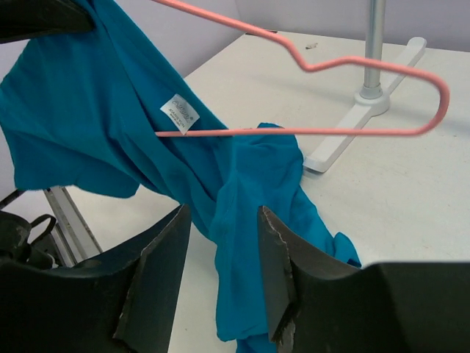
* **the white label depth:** 8.7 in
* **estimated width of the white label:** 1.0 in
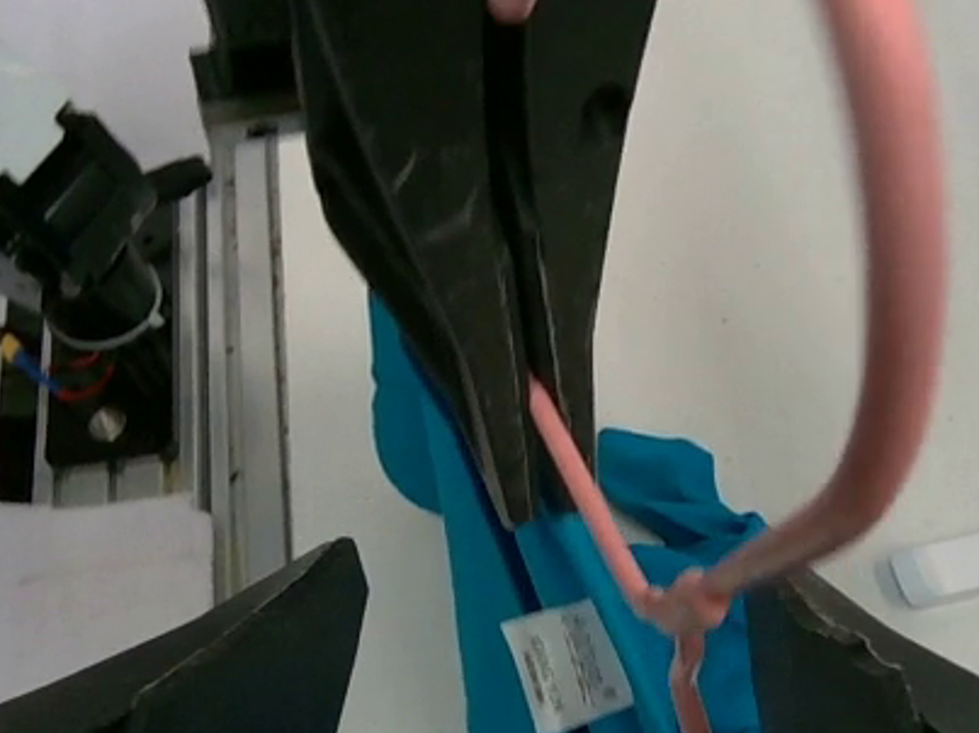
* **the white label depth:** 7.9 in
